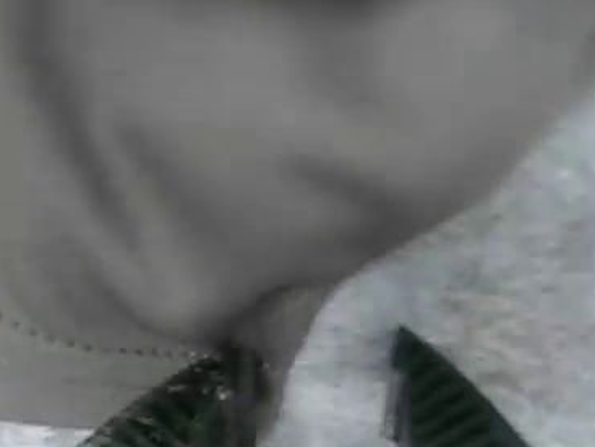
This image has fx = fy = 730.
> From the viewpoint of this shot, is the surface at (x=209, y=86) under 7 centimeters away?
No.
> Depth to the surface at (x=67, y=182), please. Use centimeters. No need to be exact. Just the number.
11
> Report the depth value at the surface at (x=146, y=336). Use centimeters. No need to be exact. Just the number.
12
